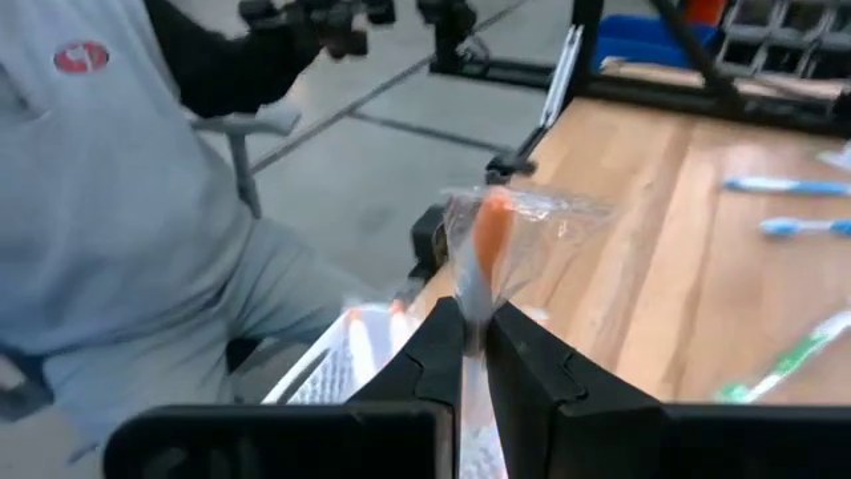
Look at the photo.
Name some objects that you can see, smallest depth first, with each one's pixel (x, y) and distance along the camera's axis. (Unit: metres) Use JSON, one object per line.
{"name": "green toothbrush", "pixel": [823, 334], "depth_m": 0.350}
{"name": "blue toothbrush", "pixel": [778, 226], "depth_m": 0.439}
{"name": "blue toothbrush", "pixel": [742, 184], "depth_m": 0.497}
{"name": "blue plastic bin", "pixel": [634, 39], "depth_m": 2.141}

